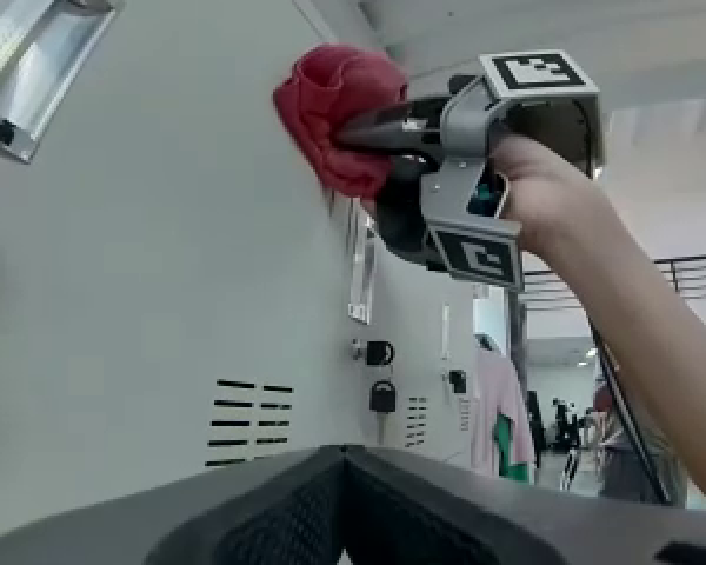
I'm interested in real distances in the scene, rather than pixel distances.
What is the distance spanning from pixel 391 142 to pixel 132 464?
25.0cm

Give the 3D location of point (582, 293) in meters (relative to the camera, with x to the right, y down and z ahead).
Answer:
(0.141, 0.007, 0.198)

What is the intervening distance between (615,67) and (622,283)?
5.114ft

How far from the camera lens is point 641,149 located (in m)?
3.947

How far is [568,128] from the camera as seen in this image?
0.206 m

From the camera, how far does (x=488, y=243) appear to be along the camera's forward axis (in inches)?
7.27

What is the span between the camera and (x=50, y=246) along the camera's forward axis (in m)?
0.113

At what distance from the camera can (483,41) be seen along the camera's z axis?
1.313 m

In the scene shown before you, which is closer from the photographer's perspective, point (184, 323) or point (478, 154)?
point (184, 323)

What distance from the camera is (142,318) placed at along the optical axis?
148 millimetres

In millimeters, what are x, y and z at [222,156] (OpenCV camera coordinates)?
(-78, -76, 198)

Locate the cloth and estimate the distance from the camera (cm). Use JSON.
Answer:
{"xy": [335, 111], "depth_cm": 25.3}

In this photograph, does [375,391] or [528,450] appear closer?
[375,391]

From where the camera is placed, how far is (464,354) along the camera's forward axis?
27.77 inches

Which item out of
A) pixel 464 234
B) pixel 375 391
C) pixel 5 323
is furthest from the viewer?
pixel 375 391

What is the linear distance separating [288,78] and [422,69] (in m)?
1.558

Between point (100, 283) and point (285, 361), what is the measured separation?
13.2cm

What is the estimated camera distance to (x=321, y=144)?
0.866ft
